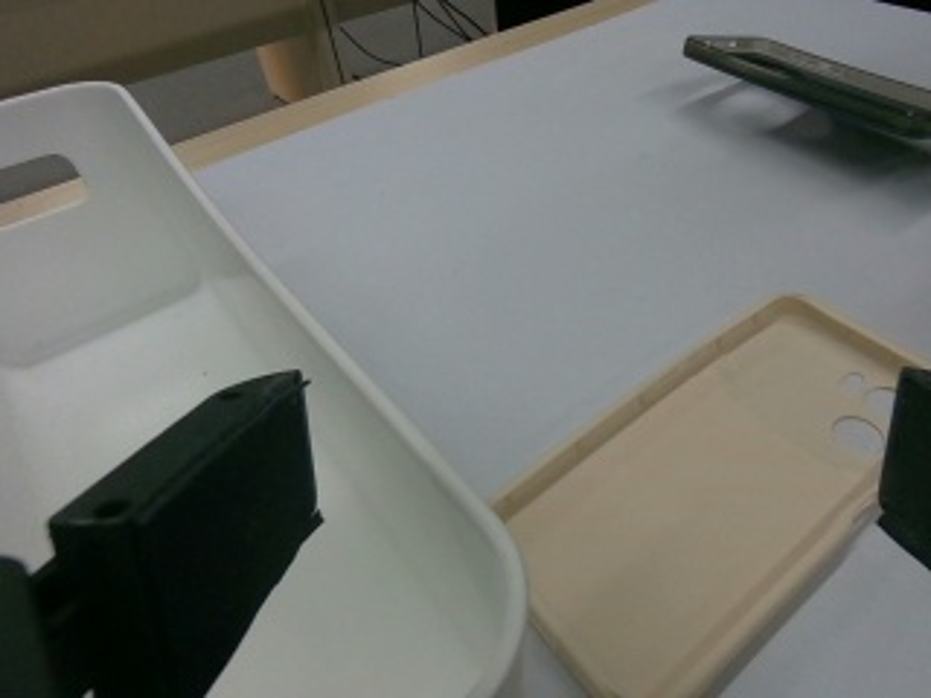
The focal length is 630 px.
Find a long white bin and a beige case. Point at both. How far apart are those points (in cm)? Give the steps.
Long white bin: at (112, 309), depth ≈ 28.4 cm
Beige case: at (682, 519), depth ≈ 20.6 cm
Gap in the image plane ≈ 25.2 cm
Depth gap = 28.4 - 20.6 = 7.8 cm
Distance = √(gap in the image plane² + depth gap²) = √(25.2² + 7.8²) = 26.4 cm
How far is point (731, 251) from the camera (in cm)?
30.7
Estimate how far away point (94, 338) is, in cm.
28.0
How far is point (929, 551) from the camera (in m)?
0.086
